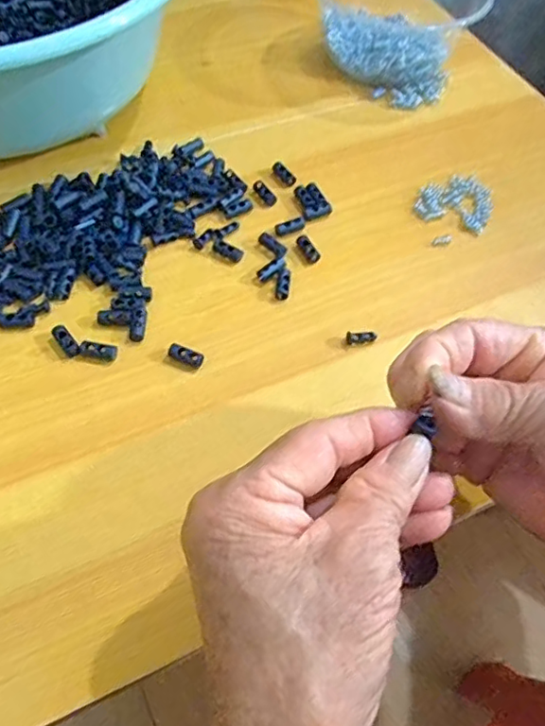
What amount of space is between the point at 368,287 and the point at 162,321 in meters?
0.12

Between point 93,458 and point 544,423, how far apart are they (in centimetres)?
19.8

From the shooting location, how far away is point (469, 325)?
226 mm

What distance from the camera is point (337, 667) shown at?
0.508 feet

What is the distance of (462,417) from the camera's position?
0.679 ft

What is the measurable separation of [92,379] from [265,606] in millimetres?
176

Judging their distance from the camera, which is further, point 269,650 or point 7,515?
point 7,515

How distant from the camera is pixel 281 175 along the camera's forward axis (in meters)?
0.39

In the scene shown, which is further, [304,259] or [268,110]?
[268,110]

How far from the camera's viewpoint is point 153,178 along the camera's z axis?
1.202 feet

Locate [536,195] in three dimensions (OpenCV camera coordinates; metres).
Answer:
(0.177, -0.113, 0.387)

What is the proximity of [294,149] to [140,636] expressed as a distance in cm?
31.3

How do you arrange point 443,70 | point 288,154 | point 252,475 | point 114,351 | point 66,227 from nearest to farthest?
point 252,475 < point 114,351 < point 66,227 < point 288,154 < point 443,70

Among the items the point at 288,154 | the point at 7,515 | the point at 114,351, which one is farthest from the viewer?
the point at 288,154

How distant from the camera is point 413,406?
21.2cm

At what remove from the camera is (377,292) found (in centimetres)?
34.2

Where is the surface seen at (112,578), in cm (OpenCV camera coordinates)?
(-7.0, 9.4, 25.1)

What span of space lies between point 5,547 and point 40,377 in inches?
3.37

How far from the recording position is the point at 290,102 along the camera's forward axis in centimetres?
43.7

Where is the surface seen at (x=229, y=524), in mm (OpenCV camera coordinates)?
(-13, 49, 174)

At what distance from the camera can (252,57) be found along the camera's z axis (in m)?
0.47

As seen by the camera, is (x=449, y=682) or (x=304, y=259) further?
(x=449, y=682)

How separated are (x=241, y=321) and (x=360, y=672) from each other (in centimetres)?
20.4
